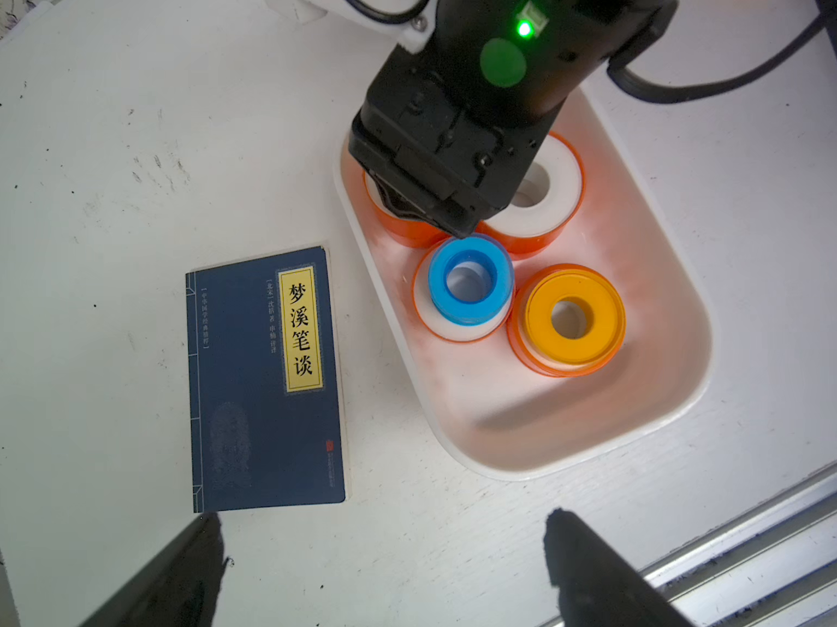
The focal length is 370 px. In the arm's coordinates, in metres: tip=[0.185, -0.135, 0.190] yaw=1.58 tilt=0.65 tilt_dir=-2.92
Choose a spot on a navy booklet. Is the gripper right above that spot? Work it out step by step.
Navy booklet: at (264, 383)
Going straight down, the gripper lands at: (434, 437)
Error right in the image ≈ -0.133 m
Error up in the image ≈ 0.038 m
Image right, in the arm's axes = (cos(yaw), sin(yaw)) = (cos(1.58), sin(1.58)) = (-0.009, 1.000)
Image up, in the arm's axes = (-sin(yaw), cos(yaw)) = (-1.000, -0.009)
Move = error right * image right + error up * image up = -0.133 * (-0.009, 1.000) + 0.038 * (-1.000, -0.009) = (-0.037, -0.133) m
Goal = tip + move = (0.185, -0.135) + (-0.037, -0.133) = (0.148, -0.268) m
Distance to move = sqrt((-0.037)^2 + (-0.133)^2) = 0.138 m
Lined up (within 0.02 m)? 0.138 >= 0.02, so no
